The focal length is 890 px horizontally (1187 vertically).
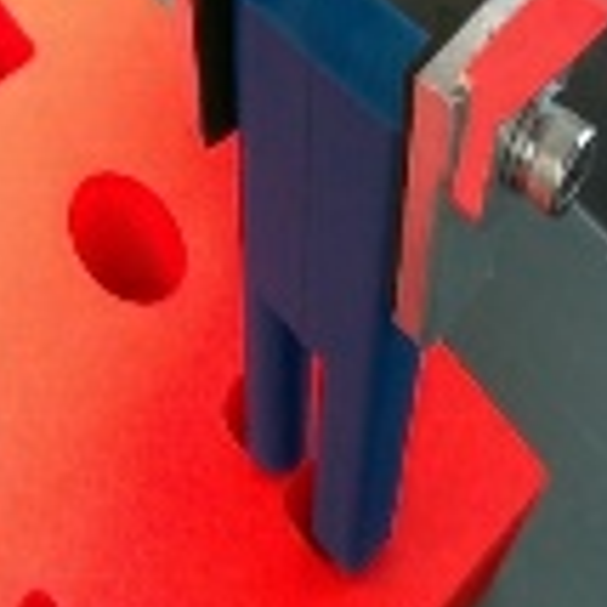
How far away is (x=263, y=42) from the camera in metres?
0.135

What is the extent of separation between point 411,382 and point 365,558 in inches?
1.76

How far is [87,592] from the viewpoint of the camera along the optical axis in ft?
0.633

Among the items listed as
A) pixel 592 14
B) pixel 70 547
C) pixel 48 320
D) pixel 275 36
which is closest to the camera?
pixel 592 14

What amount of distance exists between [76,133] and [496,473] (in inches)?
5.30

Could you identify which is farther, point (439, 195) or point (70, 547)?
point (70, 547)

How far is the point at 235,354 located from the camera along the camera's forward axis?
22.4 cm

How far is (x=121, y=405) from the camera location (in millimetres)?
214

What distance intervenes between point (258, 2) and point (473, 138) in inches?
1.57

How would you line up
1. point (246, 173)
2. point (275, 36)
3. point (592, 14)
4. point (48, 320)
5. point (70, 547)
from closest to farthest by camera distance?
point (592, 14), point (275, 36), point (246, 173), point (70, 547), point (48, 320)

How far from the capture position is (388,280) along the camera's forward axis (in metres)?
0.139

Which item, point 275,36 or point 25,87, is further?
point 25,87

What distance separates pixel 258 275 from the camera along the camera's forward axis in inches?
6.44

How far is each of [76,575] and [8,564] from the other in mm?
15

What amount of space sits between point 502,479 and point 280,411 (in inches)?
2.34

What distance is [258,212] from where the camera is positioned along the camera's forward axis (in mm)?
155

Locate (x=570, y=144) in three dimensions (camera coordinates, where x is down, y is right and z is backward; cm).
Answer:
(-1.4, 3.3, -11.0)

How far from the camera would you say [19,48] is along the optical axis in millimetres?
274

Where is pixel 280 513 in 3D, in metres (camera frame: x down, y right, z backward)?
(0.037, -0.005, -0.206)

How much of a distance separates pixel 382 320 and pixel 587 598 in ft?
0.480

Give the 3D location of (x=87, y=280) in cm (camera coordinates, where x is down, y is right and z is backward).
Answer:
(-0.4, -5.6, -22.9)

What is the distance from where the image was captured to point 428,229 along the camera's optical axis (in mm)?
123
